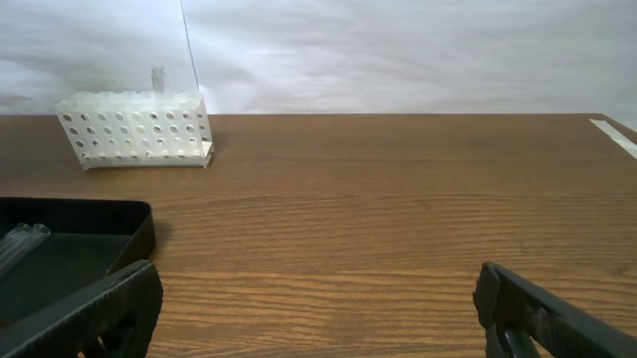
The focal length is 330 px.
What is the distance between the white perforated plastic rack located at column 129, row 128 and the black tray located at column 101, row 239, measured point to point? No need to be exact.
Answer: 16cm
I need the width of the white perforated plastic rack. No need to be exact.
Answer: 10cm
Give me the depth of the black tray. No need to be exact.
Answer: 34cm
